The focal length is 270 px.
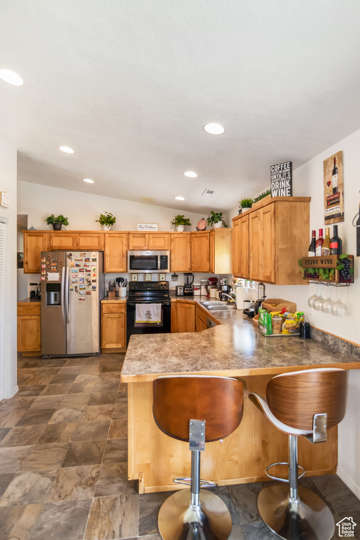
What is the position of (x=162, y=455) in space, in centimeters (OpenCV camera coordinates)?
(-12, 124, 180)

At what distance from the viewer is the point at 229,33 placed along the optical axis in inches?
44.5

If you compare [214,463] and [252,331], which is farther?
[252,331]

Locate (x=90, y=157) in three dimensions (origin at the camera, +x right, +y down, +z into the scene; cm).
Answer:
(-104, -130, 309)

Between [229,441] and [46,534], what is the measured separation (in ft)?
3.86

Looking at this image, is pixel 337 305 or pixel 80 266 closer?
pixel 337 305

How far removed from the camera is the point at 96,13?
1174 mm

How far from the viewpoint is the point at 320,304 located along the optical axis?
198 centimetres

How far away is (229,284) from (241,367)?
317 cm

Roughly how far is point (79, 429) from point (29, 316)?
2524mm

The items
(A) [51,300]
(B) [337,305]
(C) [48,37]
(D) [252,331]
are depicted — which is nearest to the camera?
(C) [48,37]

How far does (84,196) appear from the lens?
197 inches

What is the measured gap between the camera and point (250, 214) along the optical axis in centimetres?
280

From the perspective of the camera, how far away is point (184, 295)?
5.02 m

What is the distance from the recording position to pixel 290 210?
2272 mm

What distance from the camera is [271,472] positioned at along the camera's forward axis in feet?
6.28

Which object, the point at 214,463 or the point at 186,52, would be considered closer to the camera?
the point at 186,52

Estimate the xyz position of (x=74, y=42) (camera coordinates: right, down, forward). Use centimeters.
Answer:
(-55, -117, 138)

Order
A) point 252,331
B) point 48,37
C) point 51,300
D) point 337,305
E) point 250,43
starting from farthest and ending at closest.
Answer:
point 51,300 > point 252,331 > point 337,305 > point 48,37 > point 250,43

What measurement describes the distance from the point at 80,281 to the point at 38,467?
106 inches

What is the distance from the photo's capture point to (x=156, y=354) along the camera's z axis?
6.13ft

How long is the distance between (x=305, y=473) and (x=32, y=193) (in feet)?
17.8

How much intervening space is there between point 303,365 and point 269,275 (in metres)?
0.88
